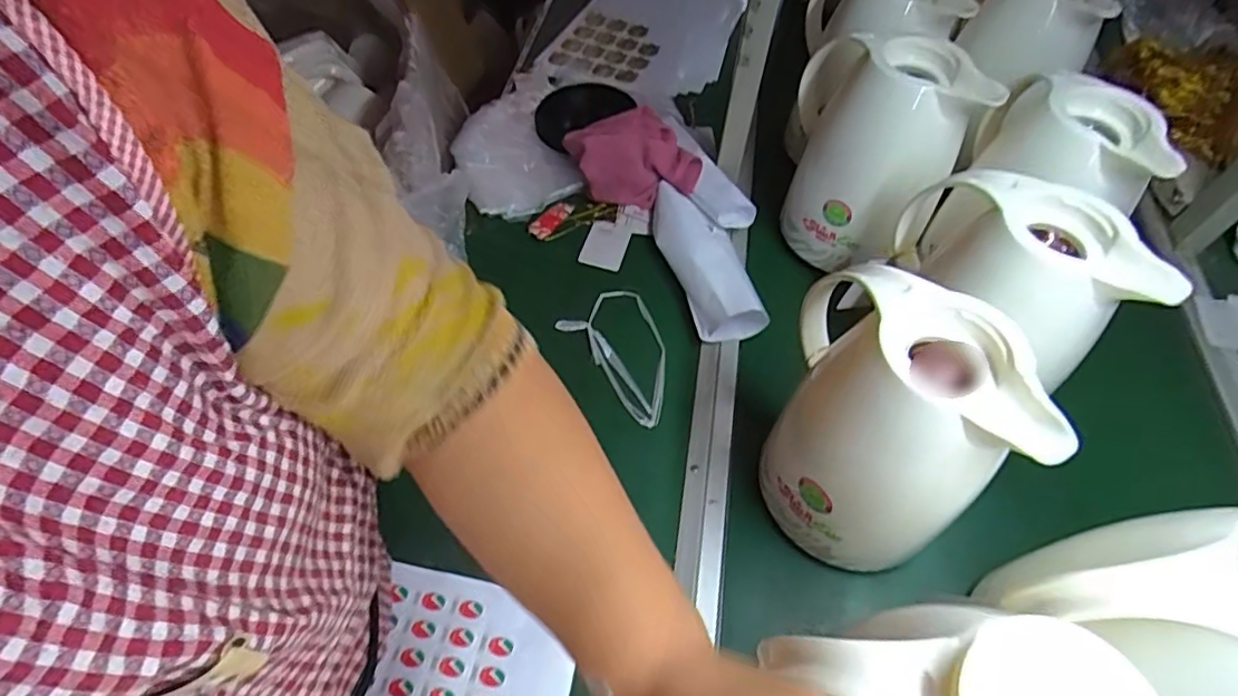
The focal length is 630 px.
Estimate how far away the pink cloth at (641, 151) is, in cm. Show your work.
Edges: (591, 196), (698, 156)
Actual span ≈ 14.3 cm
Span in the image = √((698 - 591)² + (196 - 156)²) = 114 px
Depth = focal length × actual span / span in the image = 630 × 14.3 / 114 = 79.0 cm
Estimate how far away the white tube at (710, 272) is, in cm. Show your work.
Edges: (664, 181), (740, 340)
Actual span ≈ 20.0 cm
Span in the image = √((740 - 664)² + (340 - 181)²) = 176 px
Depth = focal length × actual span / span in the image = 630 × 20.0 / 176 = 71.6 cm
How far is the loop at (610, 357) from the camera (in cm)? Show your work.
Edges: (557, 320), (652, 428)
Actual span ≈ 15.3 cm
Span in the image = √((652 - 557)² + (428 - 320)²) = 144 px
Depth = focal length × actual span / span in the image = 630 × 15.3 / 144 = 66.9 cm
